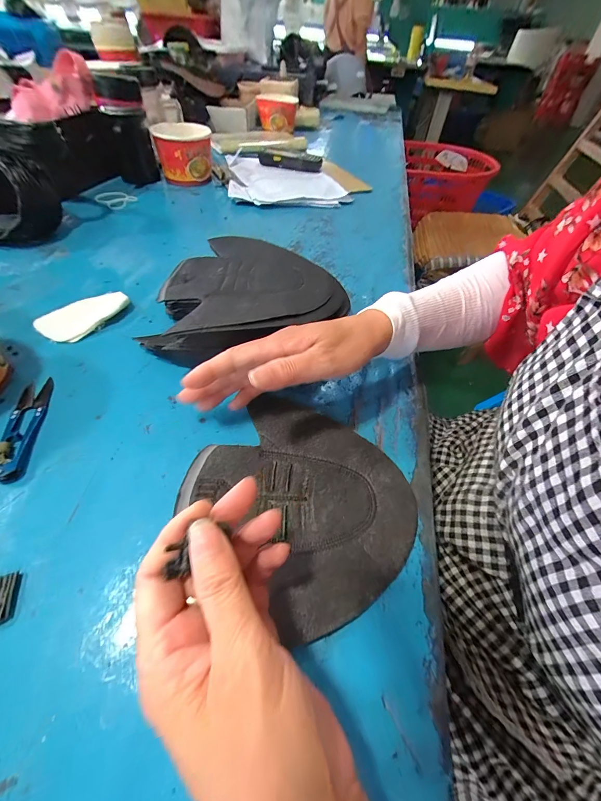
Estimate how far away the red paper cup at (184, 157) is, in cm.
66.4
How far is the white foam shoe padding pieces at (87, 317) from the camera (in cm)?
36.9
